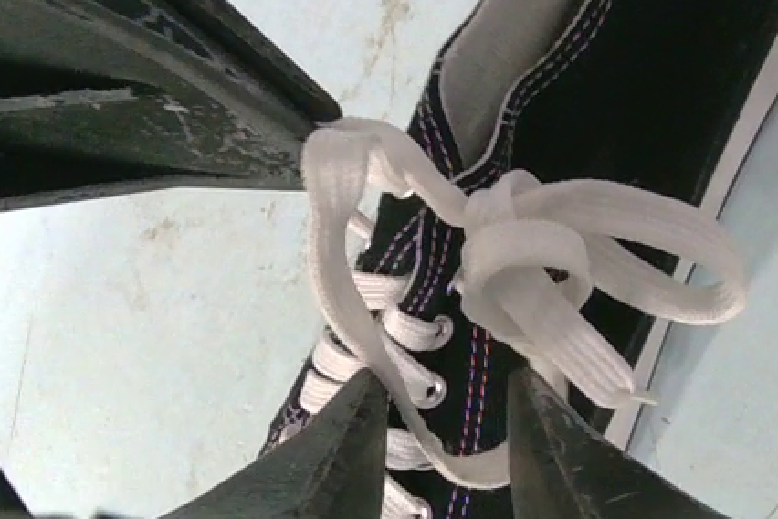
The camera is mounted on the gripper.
1. Looking at this photo, what's the depth of the shoe (m)? A rough figure will do. Tell me briefly.
Approximately 0.16 m.
2. How far across, left or right, is the shoe from the jaws (m)? A rough figure will do. Tell me briefly.
Best guess: 0.03 m to the right.
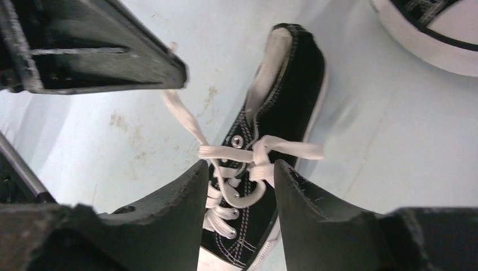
3. Looking at this photo, what's the depth of the shoe at (430,25) (m)? A rough figure will do. Tell me briefly.
Approximately 0.17 m.
4. How far across, left or right, is the shoe at (430,25) from the jaws (m)? A rough figure will do. Tell me briefly.
Best guess: 0.14 m to the right.
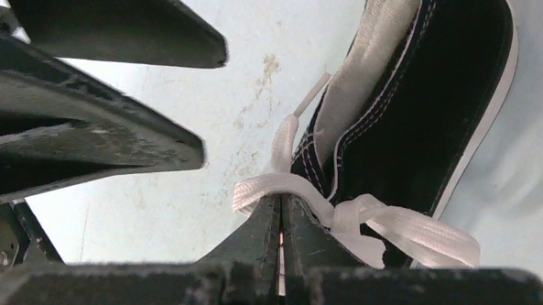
5. Looking at this photo, what's the depth of the shoe at (409,104) (m)? A rough figure will do. Tell me briefly.
Approximately 0.14 m.
6. How far across, left or right, is the shoe at (409,104) from the jaws (m)? A rough figure will do. Tell me briefly.
Best guess: 0.05 m to the right.
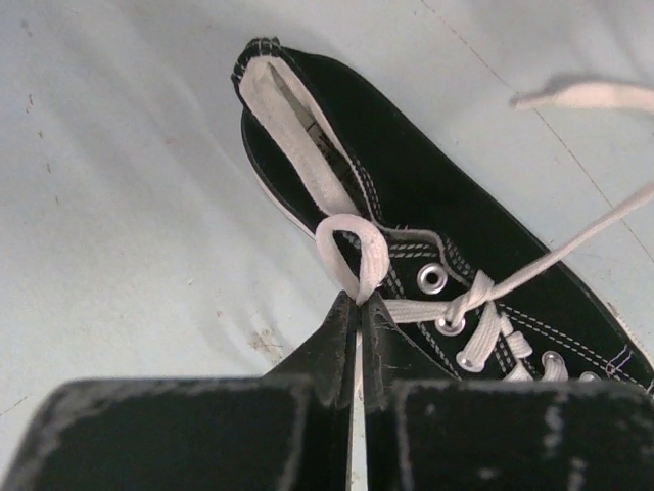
7. Looking at this photo, what's the depth of the shoe (m)? A rough figure will do. Tell me briefly.
Approximately 0.16 m.
